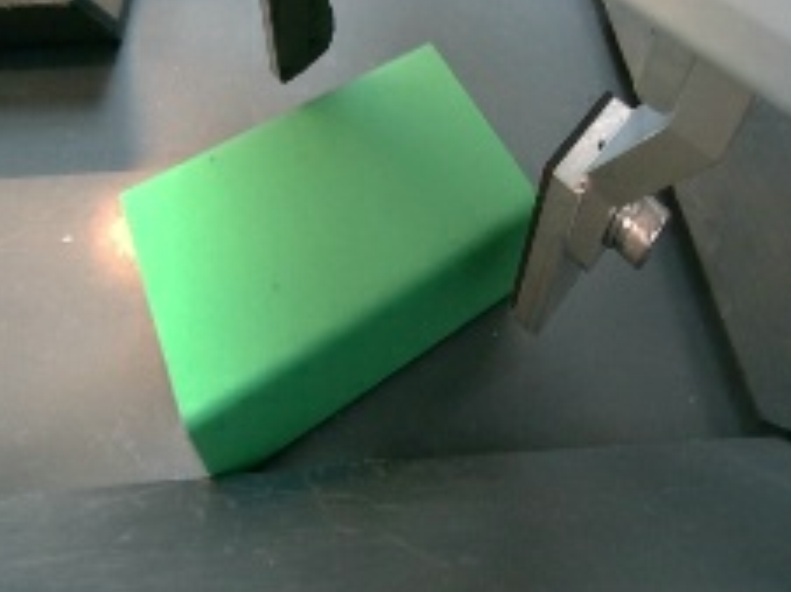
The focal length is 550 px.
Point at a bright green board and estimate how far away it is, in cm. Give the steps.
Location: (292, 267)
Edges: (163, 340), (516, 169)
Span in the image = √((516 - 163)² + (340 - 169)²) = 392 px
True span ≈ 9.8 cm
Depth = focal length × true span / span in the image = 550 × 9.8 / 392 = 13.8 cm
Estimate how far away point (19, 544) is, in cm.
11.9
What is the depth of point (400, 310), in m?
0.14
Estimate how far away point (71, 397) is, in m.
0.16
